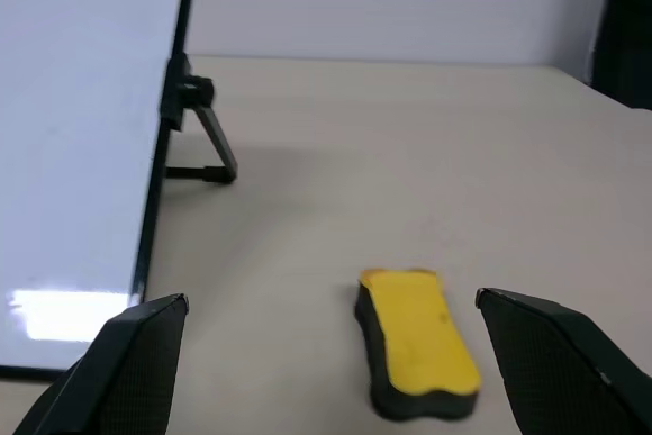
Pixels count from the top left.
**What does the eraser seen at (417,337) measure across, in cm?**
4.0 cm

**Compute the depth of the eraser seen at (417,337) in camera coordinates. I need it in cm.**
18.4 cm

